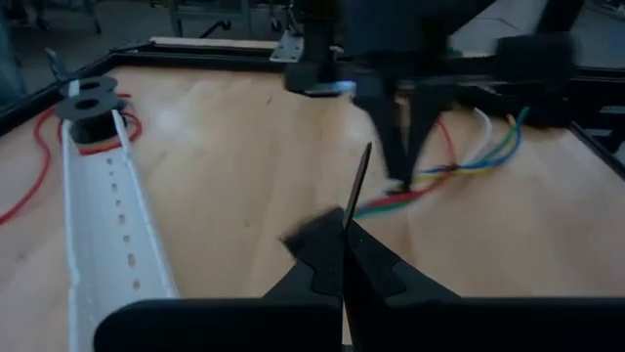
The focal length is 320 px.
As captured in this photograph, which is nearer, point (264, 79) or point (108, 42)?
point (264, 79)

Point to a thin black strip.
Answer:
(356, 181)

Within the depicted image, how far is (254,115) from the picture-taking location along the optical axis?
43.1cm

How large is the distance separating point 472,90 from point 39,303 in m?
0.517

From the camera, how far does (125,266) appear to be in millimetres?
240

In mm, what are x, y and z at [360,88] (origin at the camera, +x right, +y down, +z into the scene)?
(34, -67, 234)

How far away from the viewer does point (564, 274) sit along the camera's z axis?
0.245m

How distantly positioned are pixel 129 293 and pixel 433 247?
9.23 inches

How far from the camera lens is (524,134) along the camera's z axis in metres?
0.413

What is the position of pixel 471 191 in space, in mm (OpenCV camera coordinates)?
(159, 13, 320)

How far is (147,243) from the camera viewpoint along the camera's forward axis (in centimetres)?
25.7

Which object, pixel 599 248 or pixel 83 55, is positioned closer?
pixel 599 248

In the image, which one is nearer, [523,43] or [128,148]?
[523,43]

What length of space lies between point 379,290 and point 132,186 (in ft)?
1.038

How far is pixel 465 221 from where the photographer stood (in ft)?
0.943

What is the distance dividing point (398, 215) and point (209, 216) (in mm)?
172

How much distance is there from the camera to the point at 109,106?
0.373 m

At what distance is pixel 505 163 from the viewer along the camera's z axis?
0.360m
